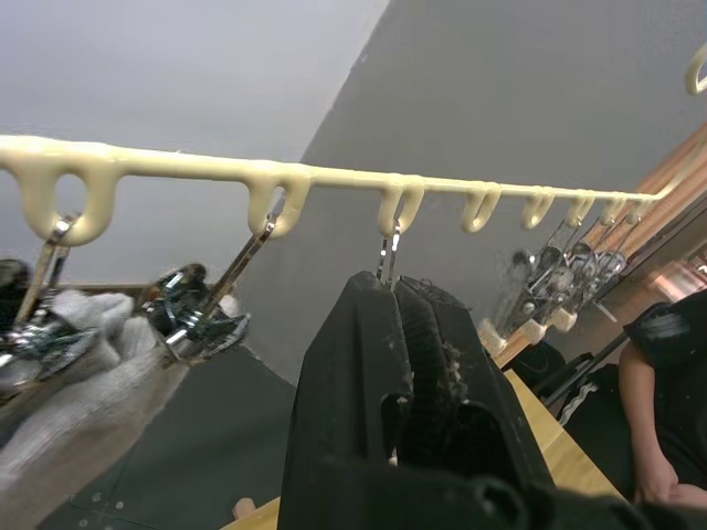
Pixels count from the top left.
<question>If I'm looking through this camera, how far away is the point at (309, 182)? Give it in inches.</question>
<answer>approx. 4.2 inches</answer>
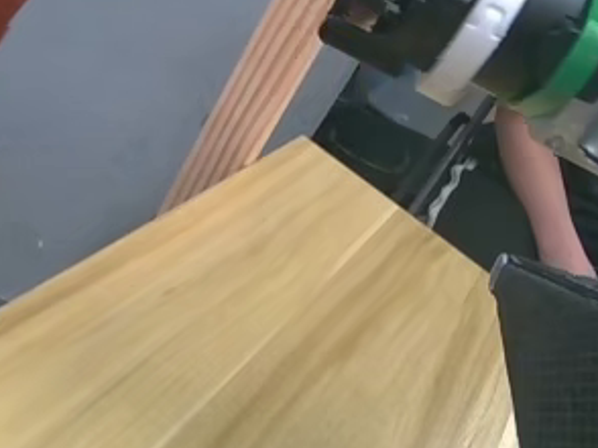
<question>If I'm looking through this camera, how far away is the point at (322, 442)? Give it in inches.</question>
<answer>approx. 16.5 inches</answer>
